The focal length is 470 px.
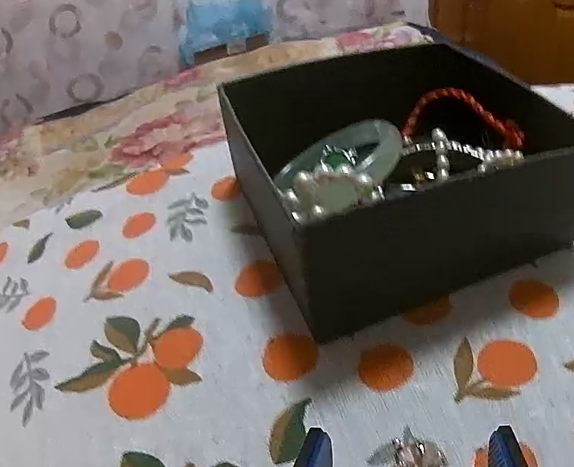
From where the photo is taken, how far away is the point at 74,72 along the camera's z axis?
1785 millimetres

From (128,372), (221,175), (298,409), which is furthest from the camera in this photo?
(221,175)

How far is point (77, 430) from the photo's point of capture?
156mm

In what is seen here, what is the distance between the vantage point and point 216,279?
201 mm

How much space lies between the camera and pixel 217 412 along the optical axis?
0.152 m

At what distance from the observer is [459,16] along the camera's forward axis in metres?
1.889

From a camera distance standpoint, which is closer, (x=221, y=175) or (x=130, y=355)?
(x=130, y=355)

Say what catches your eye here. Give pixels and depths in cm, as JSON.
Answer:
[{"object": "tablecloth", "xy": [564, 279], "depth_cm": 17.0}, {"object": "black box", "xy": [413, 203], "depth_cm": 13.6}]

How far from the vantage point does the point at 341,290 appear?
5.92 inches

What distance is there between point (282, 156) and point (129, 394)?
14.2 cm

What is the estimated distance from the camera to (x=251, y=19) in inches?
72.39

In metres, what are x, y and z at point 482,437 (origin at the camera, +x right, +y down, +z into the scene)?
(0.060, 0.064, 0.126)

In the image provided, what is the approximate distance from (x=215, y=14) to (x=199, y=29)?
8.8 cm

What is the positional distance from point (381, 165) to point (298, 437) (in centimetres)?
10.8

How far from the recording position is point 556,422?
0.405 ft

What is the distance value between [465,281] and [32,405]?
0.189 metres

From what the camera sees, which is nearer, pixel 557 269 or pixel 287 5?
pixel 557 269

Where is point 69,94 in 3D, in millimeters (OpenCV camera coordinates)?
(-981, -632, 1831)
